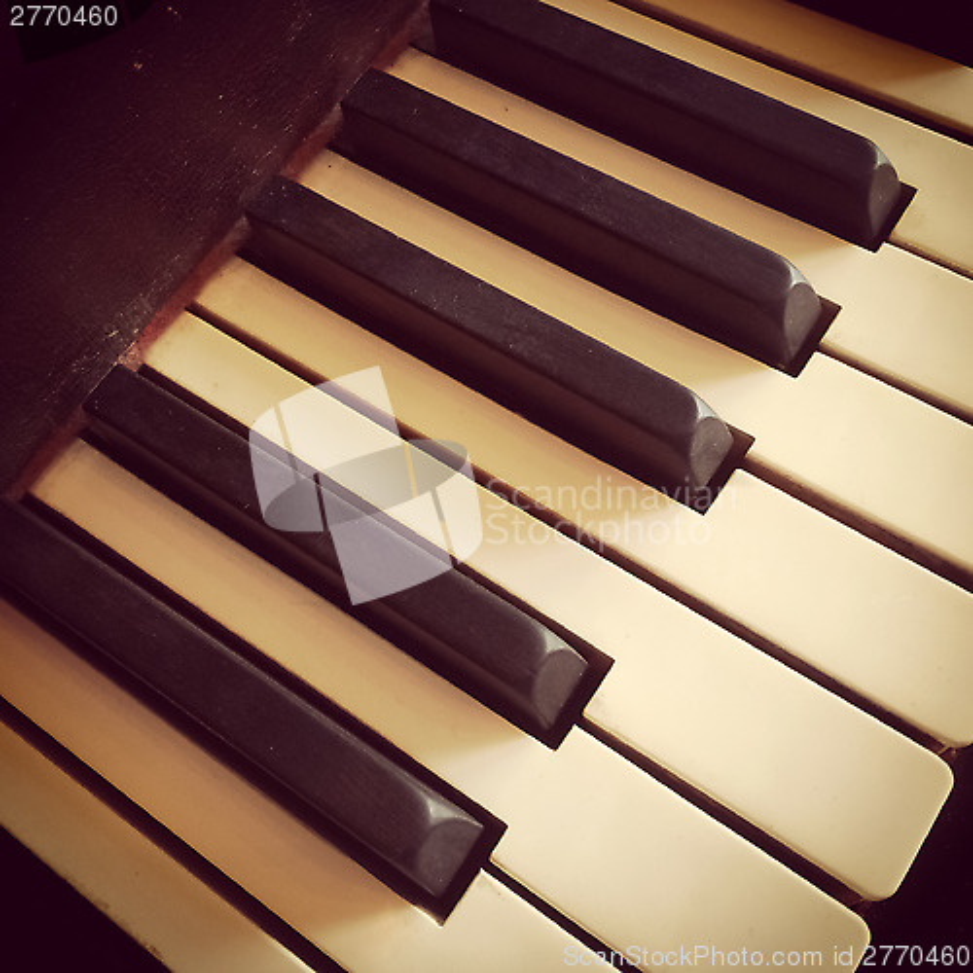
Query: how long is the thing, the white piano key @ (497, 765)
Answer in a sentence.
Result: It comes to about 5.6 in.
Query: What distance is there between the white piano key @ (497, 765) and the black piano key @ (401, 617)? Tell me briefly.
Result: roughly 1.1 in
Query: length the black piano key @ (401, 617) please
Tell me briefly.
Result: Looks like 3.6 in.
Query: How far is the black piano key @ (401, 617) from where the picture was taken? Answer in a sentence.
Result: It's about 8.1 in away.
